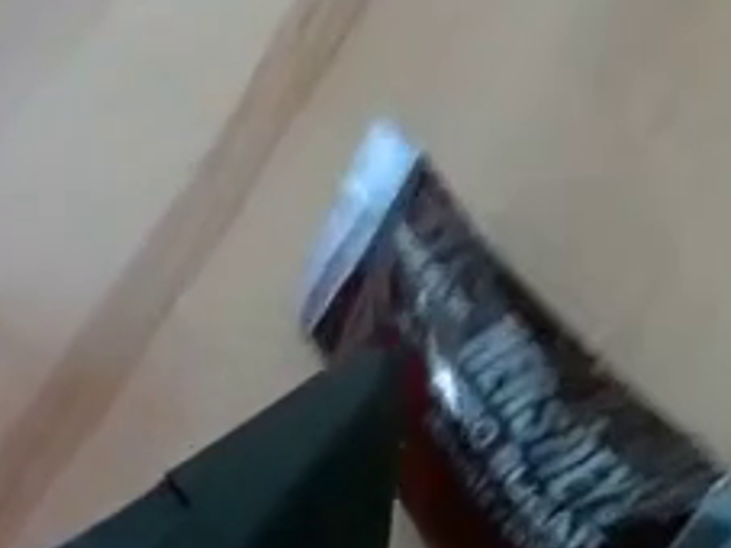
Prompt: Is pixel <523, 56> in excess of 9.3 inches from the lens? Answer yes or no.
Response: no

Prompt: how far pixel <520, 204> from pixel <536, 43>
[inches] Leave out the unit.
Response: 1.3

Prompt: When you look at this photo, can you tell me which of the two, pixel <536, 43> or pixel <439, 523>, is positioned farther away from the camera that took it?
Response: pixel <536, 43>

